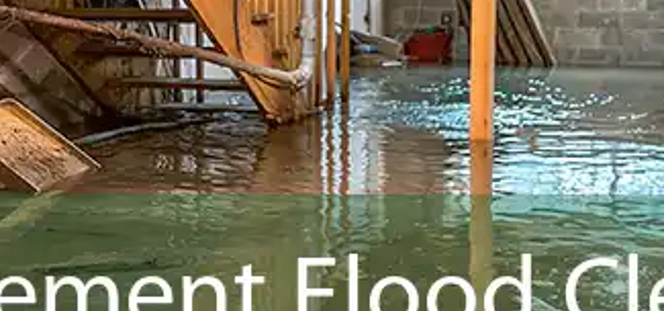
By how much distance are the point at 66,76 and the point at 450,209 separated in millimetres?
3469

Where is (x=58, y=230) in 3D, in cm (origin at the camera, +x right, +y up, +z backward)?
(-97, -26, -413)

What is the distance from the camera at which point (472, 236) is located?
3965mm

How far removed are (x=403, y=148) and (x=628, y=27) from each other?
261 inches

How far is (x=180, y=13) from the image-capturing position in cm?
635

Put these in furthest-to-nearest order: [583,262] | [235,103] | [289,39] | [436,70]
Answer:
[436,70], [235,103], [289,39], [583,262]

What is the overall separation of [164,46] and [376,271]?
2725 millimetres

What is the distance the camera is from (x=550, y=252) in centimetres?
372

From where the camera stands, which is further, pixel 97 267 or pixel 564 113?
pixel 564 113

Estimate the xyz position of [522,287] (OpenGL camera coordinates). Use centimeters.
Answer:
(55, -38, -330)

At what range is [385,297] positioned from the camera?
3216 mm

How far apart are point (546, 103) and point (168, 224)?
4.84m

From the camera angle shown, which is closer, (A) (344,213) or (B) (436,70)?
(A) (344,213)

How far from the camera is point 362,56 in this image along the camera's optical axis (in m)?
12.3

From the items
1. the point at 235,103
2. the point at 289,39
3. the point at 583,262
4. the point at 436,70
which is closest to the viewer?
the point at 583,262

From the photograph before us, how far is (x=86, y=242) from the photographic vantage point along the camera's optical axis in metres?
3.94

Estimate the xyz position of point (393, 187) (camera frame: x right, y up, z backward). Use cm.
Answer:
(27, -14, -498)

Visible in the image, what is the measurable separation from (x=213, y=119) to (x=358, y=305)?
4.49m

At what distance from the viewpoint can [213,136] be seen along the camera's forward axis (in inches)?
265

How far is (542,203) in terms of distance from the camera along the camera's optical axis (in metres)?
4.55

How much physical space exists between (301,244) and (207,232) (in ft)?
1.28

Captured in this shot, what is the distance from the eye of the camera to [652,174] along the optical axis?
5255 millimetres
